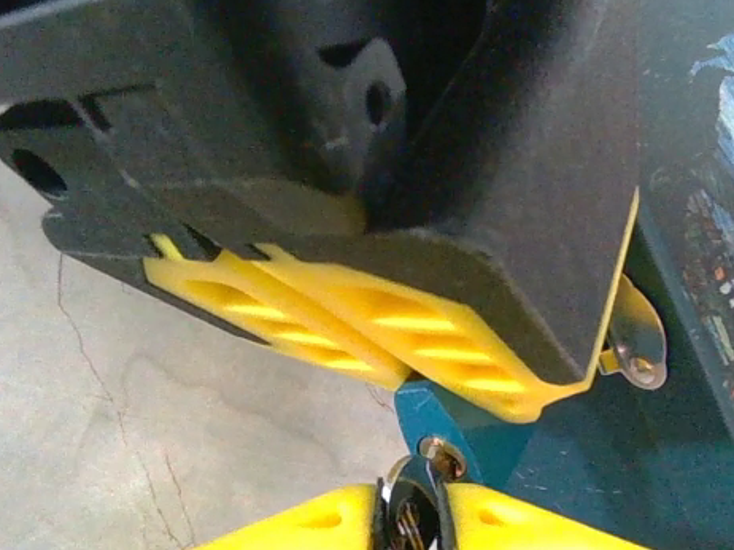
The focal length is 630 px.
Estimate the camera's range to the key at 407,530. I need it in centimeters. 9.3 centimeters
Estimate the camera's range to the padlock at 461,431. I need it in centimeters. 9.6 centimeters
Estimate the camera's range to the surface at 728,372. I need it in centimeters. 10.2 centimeters
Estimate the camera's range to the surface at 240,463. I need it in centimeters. 13.3 centimeters
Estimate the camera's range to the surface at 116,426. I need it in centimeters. 12.4 centimeters
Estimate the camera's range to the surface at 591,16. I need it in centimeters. 6.3 centimeters
